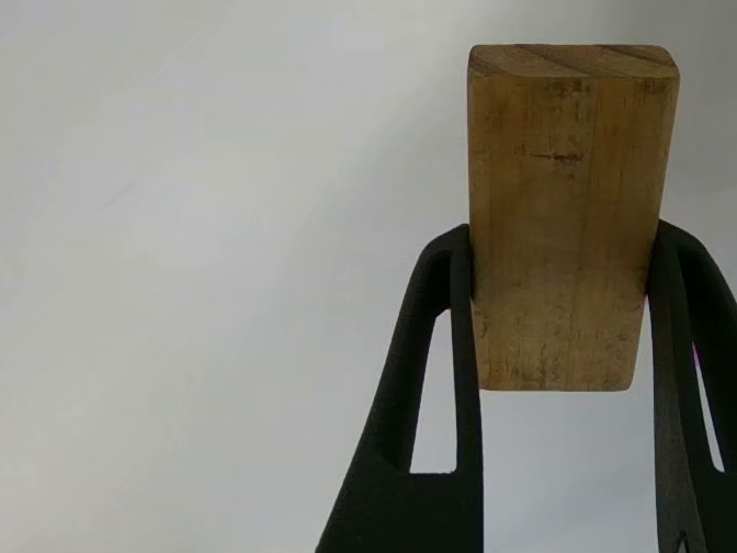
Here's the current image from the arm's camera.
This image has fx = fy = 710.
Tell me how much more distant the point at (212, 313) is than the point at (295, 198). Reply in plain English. Roughly 4.2 cm farther from the camera.
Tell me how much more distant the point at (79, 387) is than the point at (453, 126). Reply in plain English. Roughly 12.8 cm farther from the camera.
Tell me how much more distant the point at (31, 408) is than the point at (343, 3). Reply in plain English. Roughly 15.2 cm farther from the camera.
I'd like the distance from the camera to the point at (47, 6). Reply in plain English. Its depth is about 26.1 cm.
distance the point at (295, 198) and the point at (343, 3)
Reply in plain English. About 7.3 cm.
